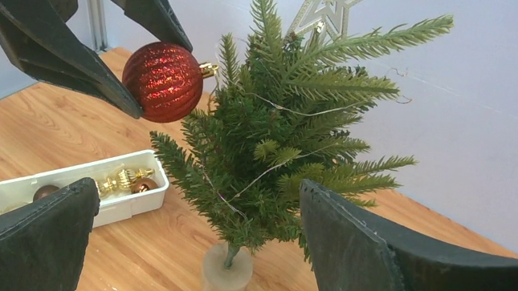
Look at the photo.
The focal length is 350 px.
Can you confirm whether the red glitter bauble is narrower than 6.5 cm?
Yep.
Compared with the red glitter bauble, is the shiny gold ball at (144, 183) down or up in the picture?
Down.
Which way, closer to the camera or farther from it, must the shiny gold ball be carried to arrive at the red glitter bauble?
Closer.
